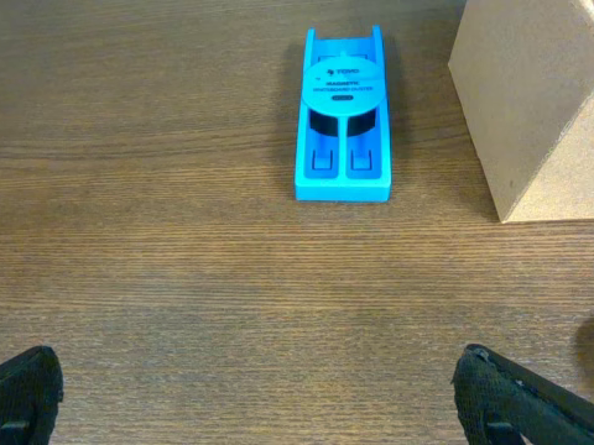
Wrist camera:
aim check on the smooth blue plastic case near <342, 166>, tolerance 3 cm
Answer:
Nope.
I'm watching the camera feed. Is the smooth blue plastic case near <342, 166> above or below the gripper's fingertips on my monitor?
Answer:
Above.
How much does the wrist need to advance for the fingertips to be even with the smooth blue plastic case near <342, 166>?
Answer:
Approximately 14.3 cm.
